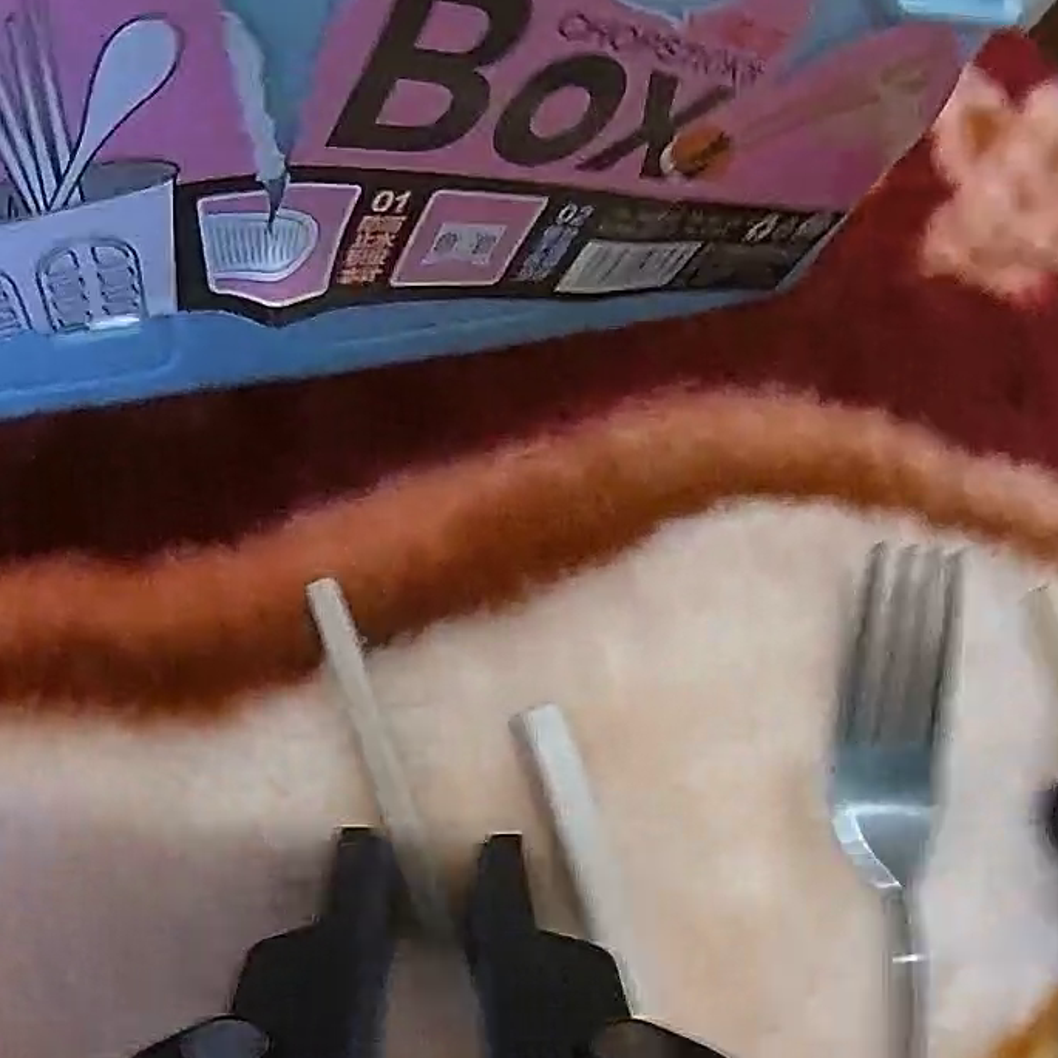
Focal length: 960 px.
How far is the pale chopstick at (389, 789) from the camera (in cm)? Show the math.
Real span ~ 5.1 cm
Opposite edges: (319, 579), (439, 936)
Span in the image = sqrt((439 - 319)**2 + (936 - 579)**2) = 377 px
Distance from the camera = focal length * real span / span in the image = 960 * 5.1 / 377 = 13.0 cm
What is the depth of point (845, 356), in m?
0.17
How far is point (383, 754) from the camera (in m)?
0.13
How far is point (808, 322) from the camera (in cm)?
17.3
